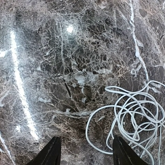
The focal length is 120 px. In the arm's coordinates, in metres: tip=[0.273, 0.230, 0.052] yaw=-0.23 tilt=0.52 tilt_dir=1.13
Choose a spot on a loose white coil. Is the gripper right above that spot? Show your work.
Loose white coil: pixel (141, 113)
Where the gripper would land: (82, 128)
Error right in the image ≈ 0.078 m
Error up in the image ≈ 0.014 m
Image right, in the arm's axes = (cos(yaw), sin(yaw)) = (cos(-0.23), sin(-0.23)) = (0.974, -0.228)
Image up, in the arm's axes = (-sin(yaw), cos(yaw)) = (0.228, 0.974)
Move = error right · image right + error up · image up = 0.078 · (0.974, -0.228) + 0.014 · (0.228, 0.974) = (0.079, -0.004) m
Target = tip + move = (0.273, 0.230) + (0.079, -0.004) = (0.352, 0.226) m
Length of the move = √(0.079² + (-0.004)²) = 0.079 m
Lined up (within 0.02 m)? 0.079 ≥ 0.02, so no
